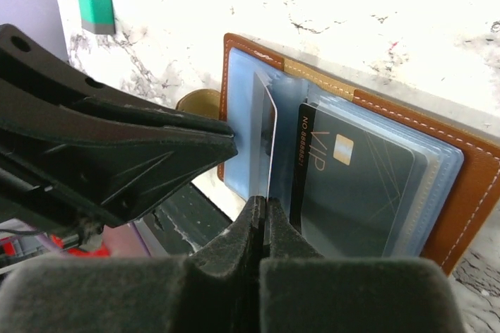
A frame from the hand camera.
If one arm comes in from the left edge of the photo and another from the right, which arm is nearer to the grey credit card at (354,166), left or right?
right
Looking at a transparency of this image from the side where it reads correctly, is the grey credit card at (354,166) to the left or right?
right
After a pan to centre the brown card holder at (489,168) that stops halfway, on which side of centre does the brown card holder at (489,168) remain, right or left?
right
